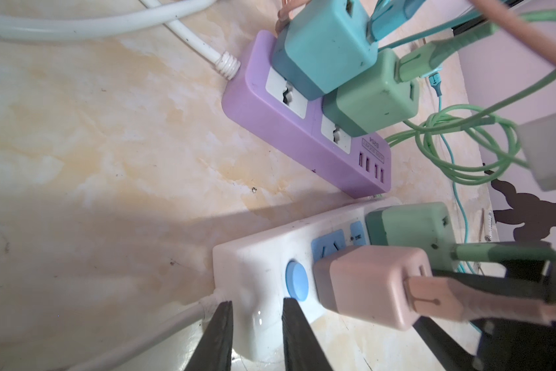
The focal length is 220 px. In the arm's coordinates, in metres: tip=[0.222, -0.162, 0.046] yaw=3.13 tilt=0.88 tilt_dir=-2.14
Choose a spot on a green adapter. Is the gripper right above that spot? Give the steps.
Green adapter: at (372, 102)
Spot straight below the gripper: (242, 309)
Error right in the picture ≈ 0.068 m
Error up in the picture ≈ 0.106 m
Picture right, in the arm's axes = (cos(yaw), sin(yaw)) = (cos(3.13), sin(3.13)) = (-1.000, 0.012)
Picture up, in the arm's axes = (-sin(yaw), cos(yaw)) = (-0.012, -1.000)
Move = error right × picture right + error up × picture up = 0.068 × (-1.000, 0.012) + 0.106 × (-0.012, -1.000) = (-0.069, -0.105) m
Goal = tip + move = (0.222, -0.162) + (-0.069, -0.105) = (0.153, -0.267) m
Length of the move = √((-0.069)² + (-0.105)²) = 0.126 m
Lined up (within 0.02 m)? 0.126 ≥ 0.02, so no
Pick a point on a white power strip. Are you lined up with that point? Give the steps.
White power strip: at (251, 259)
Spot straight below the gripper: (242, 309)
Error right in the picture ≈ 0.004 m
Error up in the picture ≈ 0.021 m
Picture right, in the arm's axes = (cos(yaw), sin(yaw)) = (cos(3.13), sin(3.13)) = (-1.000, 0.012)
Picture up, in the arm's axes = (-sin(yaw), cos(yaw)) = (-0.012, -1.000)
Move = error right × picture right + error up × picture up = 0.004 × (-1.000, 0.012) + 0.021 × (-0.012, -1.000) = (-0.004, -0.021) m
Goal = tip + move = (0.222, -0.162) + (-0.004, -0.021) = (0.218, -0.183) m
Length of the move = √((-0.004)² + (-0.021)²) = 0.021 m
Lined up (within 0.02 m)? 0.021 ≥ 0.02, so no
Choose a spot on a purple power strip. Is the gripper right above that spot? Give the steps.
Purple power strip: at (359, 171)
Spot straight below the gripper: (242, 309)
Error right in the picture ≈ 0.101 m
Error up in the picture ≈ 0.079 m
Picture right, in the arm's axes = (cos(yaw), sin(yaw)) = (cos(3.13), sin(3.13)) = (-1.000, 0.012)
Picture up, in the arm's axes = (-sin(yaw), cos(yaw)) = (-0.012, -1.000)
Move = error right × picture right + error up × picture up = 0.101 × (-1.000, 0.012) + 0.079 × (-0.012, -1.000) = (-0.102, -0.078) m
Goal = tip + move = (0.222, -0.162) + (-0.102, -0.078) = (0.120, -0.240) m
Length of the move = √((-0.102)² + (-0.078)²) = 0.128 m
Lined up (within 0.02 m)? 0.128 ≥ 0.02, so no
